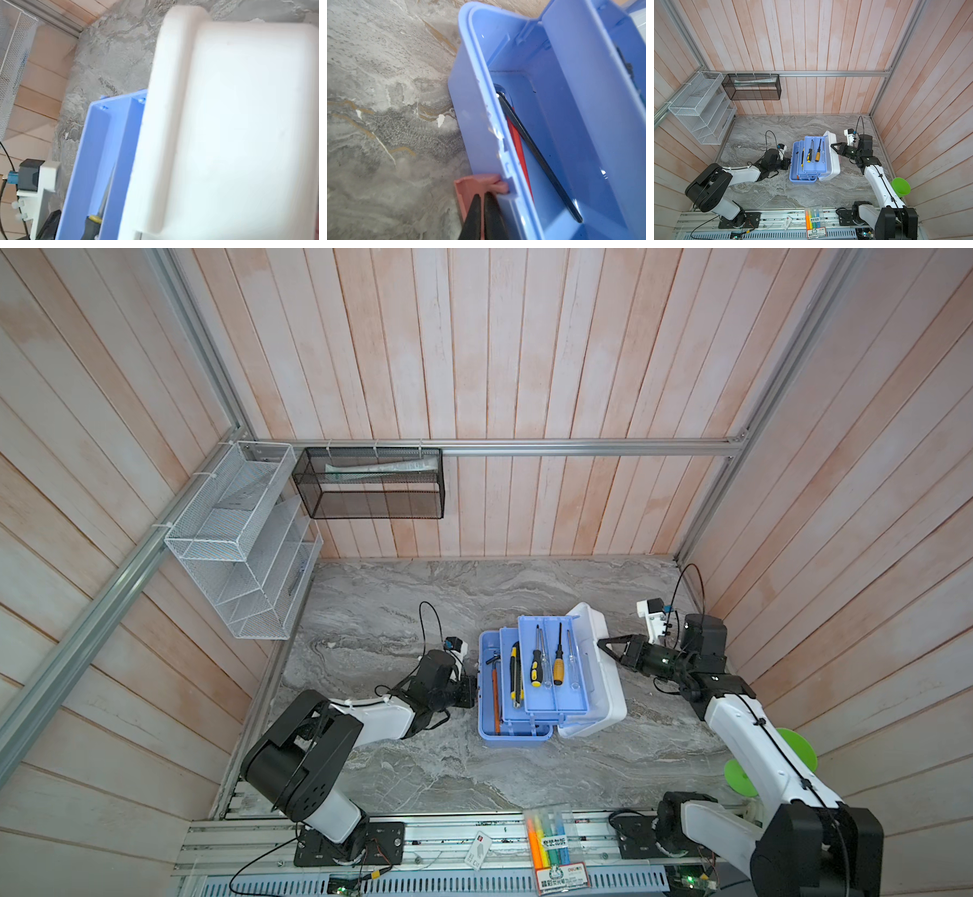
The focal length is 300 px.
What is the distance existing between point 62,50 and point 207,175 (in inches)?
36.24

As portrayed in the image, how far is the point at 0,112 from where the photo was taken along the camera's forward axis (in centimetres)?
68.6

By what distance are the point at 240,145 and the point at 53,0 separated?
871mm

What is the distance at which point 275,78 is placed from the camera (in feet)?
0.308

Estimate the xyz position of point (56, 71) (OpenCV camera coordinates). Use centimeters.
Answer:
(-32.5, -13.9, 90.8)

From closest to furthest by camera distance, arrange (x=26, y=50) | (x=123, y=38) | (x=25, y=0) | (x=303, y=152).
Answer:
(x=303, y=152)
(x=123, y=38)
(x=26, y=50)
(x=25, y=0)

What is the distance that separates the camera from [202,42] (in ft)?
0.348

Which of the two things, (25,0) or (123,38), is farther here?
(25,0)

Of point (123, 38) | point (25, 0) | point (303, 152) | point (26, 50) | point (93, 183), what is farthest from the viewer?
point (25, 0)

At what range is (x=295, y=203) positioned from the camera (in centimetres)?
8.4

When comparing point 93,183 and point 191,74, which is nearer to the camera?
point 191,74

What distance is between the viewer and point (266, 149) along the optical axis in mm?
89

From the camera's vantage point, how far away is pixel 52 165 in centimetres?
35.3

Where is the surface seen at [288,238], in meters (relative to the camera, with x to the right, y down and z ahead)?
(0.035, 0.031, 0.082)

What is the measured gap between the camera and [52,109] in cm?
89.3

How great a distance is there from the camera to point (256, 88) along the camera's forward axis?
9.5cm

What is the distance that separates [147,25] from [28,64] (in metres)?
0.461

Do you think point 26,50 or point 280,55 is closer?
point 280,55

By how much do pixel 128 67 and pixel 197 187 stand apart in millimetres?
505

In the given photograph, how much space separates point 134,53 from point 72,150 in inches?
10.36

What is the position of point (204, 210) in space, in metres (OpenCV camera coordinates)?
(0.013, 0.025, 0.088)

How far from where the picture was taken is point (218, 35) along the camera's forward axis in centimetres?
10.5

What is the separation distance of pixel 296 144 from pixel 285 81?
0.74 inches
